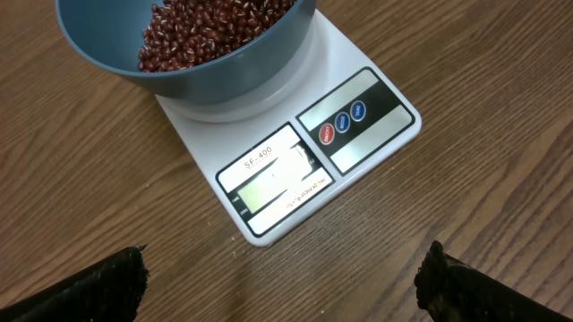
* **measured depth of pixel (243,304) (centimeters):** 20
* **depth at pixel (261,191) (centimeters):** 20
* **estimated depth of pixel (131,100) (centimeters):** 27
